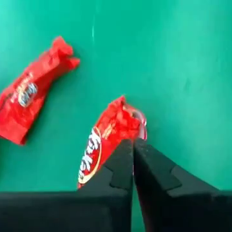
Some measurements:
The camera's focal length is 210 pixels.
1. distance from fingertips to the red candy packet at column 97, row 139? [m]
0.028 metres
